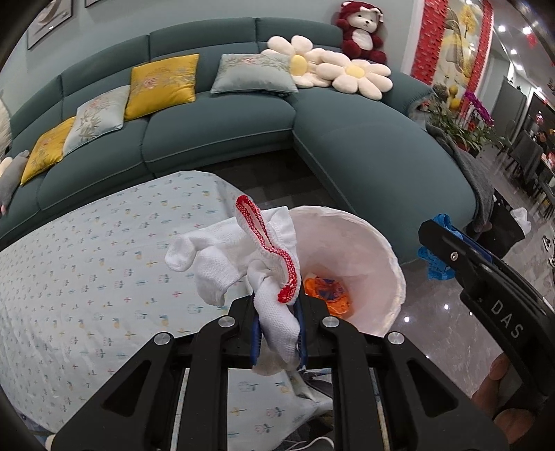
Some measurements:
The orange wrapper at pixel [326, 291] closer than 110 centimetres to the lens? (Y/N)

Y

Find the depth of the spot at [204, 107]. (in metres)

0.819 metres

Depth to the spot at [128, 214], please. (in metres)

0.388 metres

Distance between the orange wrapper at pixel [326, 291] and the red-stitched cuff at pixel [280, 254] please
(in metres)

0.390 metres

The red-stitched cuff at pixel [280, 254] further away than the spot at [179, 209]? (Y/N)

N

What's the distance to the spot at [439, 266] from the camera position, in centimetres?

11.5 centimetres

